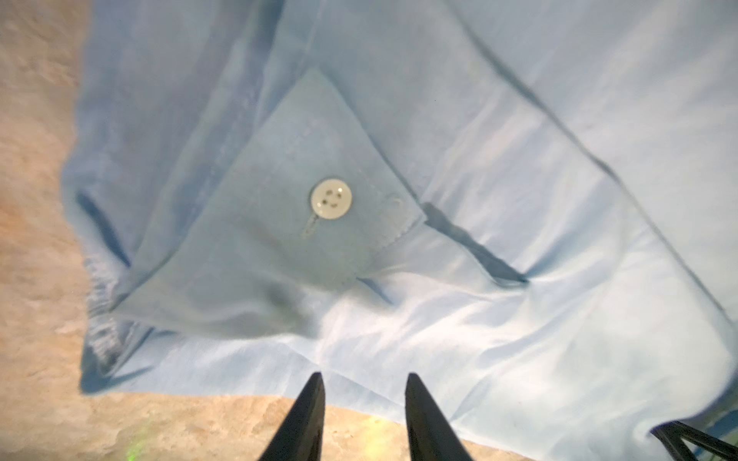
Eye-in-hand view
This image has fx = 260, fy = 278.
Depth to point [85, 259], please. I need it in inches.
3.4 in
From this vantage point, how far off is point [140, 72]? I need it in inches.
2.7 in
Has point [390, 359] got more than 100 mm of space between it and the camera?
Yes
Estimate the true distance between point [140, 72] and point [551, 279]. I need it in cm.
17.0 cm
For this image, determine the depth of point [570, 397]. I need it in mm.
196 mm
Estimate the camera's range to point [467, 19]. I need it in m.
0.079 m
